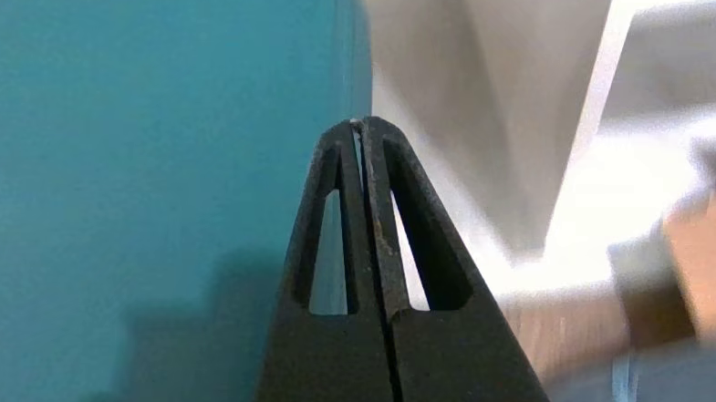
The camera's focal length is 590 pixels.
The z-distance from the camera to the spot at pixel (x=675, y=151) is 72 centimeters.
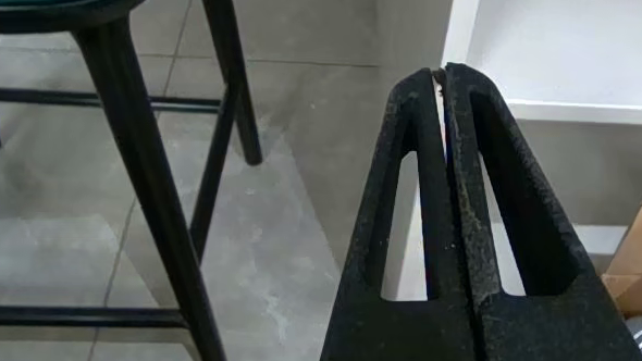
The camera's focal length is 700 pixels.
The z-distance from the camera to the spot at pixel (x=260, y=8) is 136 centimeters.
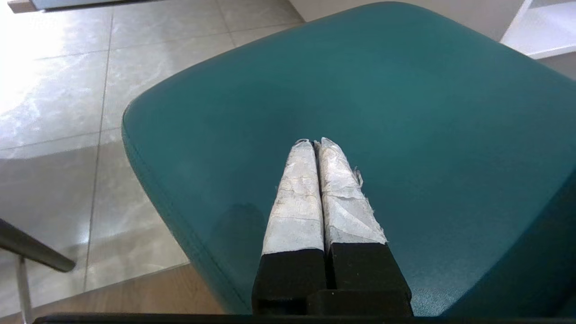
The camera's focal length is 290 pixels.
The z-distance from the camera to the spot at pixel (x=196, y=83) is 28 centimeters.
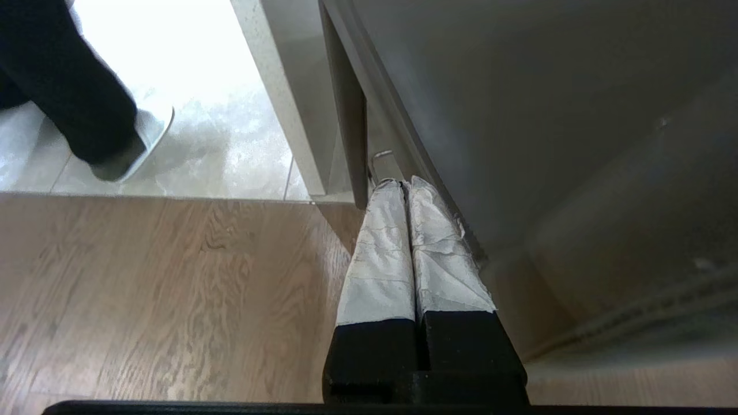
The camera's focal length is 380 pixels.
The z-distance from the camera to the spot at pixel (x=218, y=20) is 123 centimeters.
